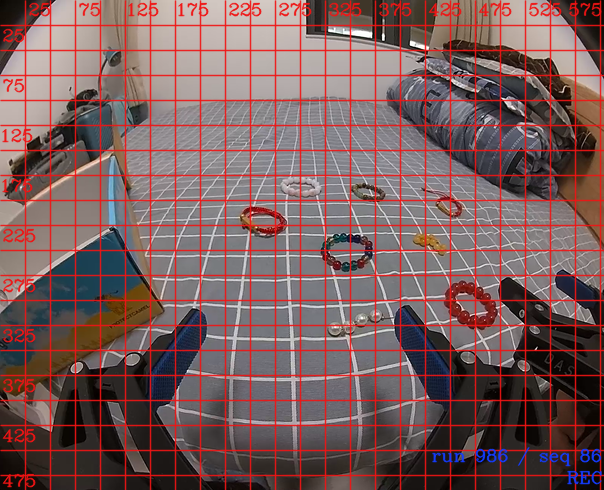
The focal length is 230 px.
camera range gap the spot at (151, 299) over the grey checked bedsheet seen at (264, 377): 3.0cm.
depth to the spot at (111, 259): 14.1cm.
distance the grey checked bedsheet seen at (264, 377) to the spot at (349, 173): 42.4cm.
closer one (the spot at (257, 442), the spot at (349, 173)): The spot at (257, 442).
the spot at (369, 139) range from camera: 72.3cm.
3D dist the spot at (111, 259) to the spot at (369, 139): 80.2cm.
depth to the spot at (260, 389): 15.4cm.
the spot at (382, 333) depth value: 19.2cm.
